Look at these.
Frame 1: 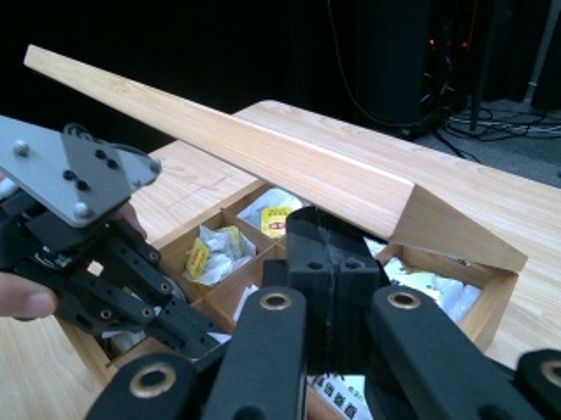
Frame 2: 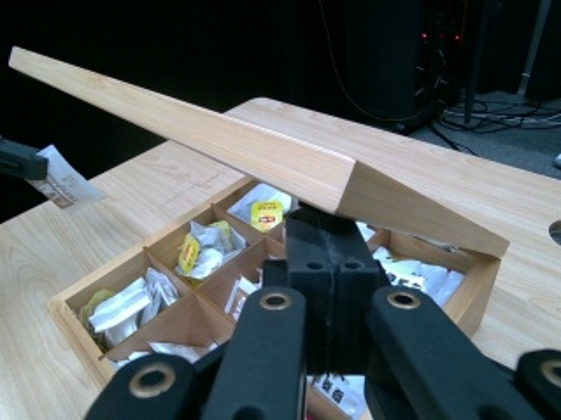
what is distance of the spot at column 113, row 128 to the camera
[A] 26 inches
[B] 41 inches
B
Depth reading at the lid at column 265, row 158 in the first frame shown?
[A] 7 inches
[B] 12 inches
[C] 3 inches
C
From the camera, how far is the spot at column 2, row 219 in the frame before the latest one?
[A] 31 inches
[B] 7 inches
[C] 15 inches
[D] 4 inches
B
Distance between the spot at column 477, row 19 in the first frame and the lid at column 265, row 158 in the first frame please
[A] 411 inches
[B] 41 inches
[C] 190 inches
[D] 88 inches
D
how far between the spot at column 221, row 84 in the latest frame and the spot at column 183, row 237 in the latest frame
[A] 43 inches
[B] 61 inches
A
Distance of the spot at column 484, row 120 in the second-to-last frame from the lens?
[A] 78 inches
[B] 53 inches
A
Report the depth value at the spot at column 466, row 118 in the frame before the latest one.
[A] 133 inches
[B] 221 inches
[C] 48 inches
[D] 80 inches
D
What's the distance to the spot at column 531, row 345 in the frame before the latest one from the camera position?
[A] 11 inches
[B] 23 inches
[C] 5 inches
A
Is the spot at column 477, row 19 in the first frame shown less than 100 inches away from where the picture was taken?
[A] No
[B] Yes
B
